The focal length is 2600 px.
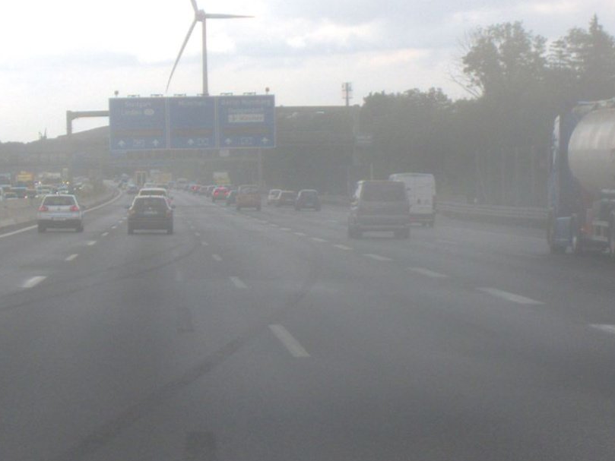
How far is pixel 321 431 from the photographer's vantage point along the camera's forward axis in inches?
663

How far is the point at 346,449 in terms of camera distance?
50.8ft

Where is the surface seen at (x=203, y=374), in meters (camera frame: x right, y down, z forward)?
(-0.87, 1.20, 21.71)

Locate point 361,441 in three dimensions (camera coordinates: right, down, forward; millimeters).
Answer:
(334, 1299, 16158)

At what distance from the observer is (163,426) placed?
56.8 ft

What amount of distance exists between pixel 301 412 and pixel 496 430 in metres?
1.66

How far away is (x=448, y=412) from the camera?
59.9ft

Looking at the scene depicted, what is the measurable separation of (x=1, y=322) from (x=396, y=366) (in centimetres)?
801

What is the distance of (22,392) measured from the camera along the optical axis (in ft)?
64.3

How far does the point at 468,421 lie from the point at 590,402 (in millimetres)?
2065

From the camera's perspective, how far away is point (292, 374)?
72.3ft

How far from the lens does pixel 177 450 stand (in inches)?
602

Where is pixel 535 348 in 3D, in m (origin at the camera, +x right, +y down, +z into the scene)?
(2.24, 1.16, 25.84)

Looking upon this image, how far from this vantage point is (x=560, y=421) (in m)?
17.6

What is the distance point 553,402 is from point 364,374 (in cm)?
307

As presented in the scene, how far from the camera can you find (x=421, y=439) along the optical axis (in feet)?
53.9
